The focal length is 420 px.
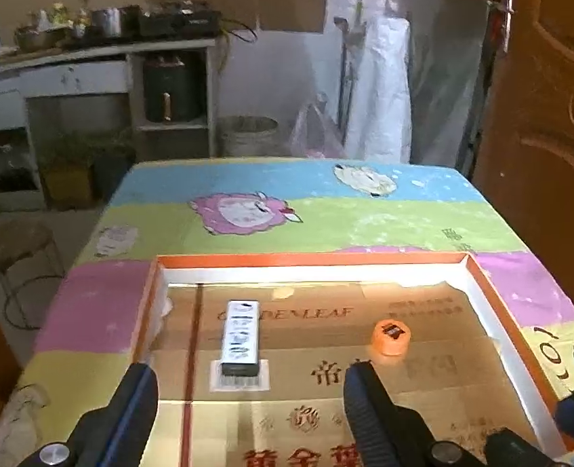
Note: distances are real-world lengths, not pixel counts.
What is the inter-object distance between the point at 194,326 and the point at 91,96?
5.796 feet

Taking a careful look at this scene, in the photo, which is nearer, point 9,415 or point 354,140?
point 9,415

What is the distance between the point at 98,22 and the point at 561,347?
1.815 meters

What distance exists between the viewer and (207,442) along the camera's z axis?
236 mm

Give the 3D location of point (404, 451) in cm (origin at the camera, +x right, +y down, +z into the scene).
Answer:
(2.6, 4.6, 7.8)

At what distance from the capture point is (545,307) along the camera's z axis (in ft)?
1.221

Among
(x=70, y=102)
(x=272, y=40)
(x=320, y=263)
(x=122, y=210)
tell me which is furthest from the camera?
(x=272, y=40)

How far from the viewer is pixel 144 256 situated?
0.408m

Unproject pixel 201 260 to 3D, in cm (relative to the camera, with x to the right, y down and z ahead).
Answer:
(-7.5, 2.4, 36.0)

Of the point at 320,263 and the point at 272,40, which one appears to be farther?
the point at 272,40

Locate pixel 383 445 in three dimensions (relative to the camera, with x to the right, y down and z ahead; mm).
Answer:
(22, 47, 83)

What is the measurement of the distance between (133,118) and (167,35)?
38.4 cm

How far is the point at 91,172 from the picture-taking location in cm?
170.7

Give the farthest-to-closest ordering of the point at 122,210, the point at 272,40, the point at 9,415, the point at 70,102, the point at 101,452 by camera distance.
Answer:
the point at 272,40, the point at 70,102, the point at 122,210, the point at 9,415, the point at 101,452

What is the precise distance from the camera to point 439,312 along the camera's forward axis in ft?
1.157

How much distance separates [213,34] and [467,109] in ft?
3.192

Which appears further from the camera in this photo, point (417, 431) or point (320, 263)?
point (320, 263)

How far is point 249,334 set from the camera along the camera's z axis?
29.9 centimetres

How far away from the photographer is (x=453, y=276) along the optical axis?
0.387 metres

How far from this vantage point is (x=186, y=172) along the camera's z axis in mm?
597

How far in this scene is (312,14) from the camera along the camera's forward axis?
1.875 m

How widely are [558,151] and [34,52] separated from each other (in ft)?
6.056

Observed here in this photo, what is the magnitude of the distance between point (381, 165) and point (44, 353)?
0.550 m
